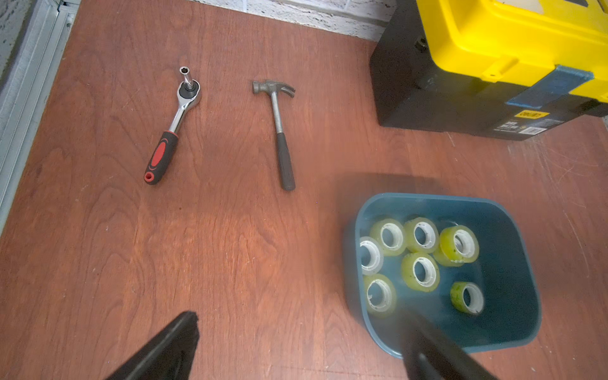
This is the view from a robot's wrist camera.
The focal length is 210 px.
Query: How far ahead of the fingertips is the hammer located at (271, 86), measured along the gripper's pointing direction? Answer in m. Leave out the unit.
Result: 0.304
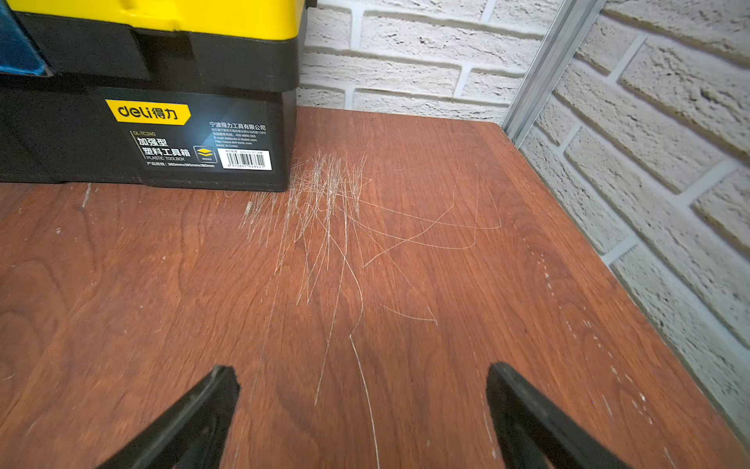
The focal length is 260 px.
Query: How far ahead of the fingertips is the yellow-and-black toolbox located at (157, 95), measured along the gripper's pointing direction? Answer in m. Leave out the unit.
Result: 0.146
